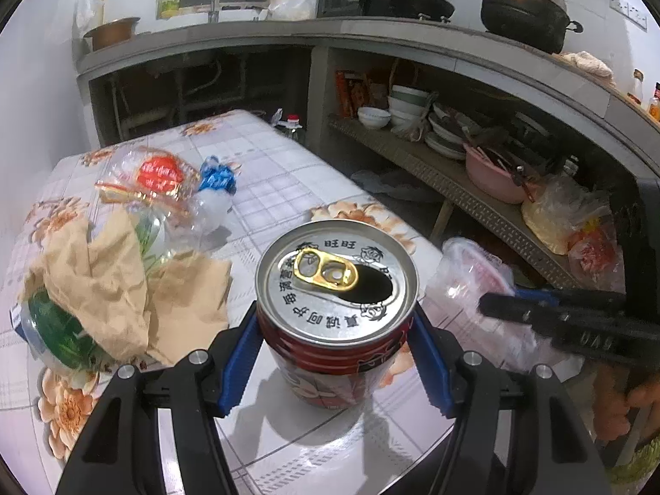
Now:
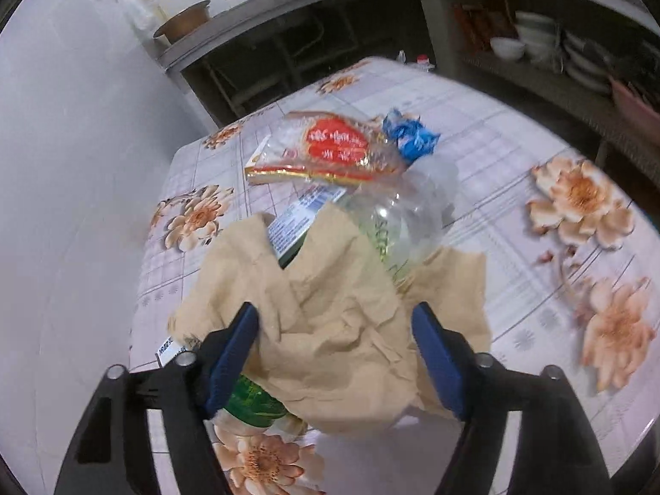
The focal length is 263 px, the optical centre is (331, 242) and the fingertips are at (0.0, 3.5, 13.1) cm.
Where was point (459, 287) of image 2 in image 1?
[206, 283]
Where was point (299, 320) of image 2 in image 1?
[88, 272]
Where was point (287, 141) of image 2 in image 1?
[126, 167]
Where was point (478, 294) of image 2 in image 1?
[218, 290]
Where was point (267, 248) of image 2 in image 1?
[83, 230]
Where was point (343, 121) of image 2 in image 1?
[173, 160]
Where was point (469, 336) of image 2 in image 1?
[207, 320]
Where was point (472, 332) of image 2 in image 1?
[210, 318]
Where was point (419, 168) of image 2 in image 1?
[198, 197]
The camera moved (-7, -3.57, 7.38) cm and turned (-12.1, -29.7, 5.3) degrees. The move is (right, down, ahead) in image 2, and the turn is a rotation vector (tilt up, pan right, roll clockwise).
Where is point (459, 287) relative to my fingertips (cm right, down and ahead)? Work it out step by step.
In image 1: (206, 283)
Lens distortion: too large to triangulate
Estimated depth ~ 15.0 cm
Right of the camera ~ 8.0 cm
Down from the camera ~ 2.8 cm
Offset = (right, down, depth) - fingertips = (8.0, 2.8, 15.0) - (0.0, 3.5, 13.1) = (8.0, -0.7, 1.9) cm
Between the fingers? no
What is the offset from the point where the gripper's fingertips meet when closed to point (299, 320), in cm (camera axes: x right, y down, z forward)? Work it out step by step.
In image 1: (88, 272)
Lens distortion: too large to triangulate
Estimated depth ~ 11.2 cm
Right of the camera = (x - centre x) * depth / focal length = (299 - 331) * 11.2 / 263 = -1.4 cm
Down from the camera = (y - centre y) * depth / focal length = (320 - 242) * 11.2 / 263 = 3.3 cm
Offset = (right, down, depth) - fingertips = (-1.4, 3.3, 11.2) - (0.0, 3.5, 13.1) = (-1.4, -0.2, -1.9) cm
Between the fingers? yes
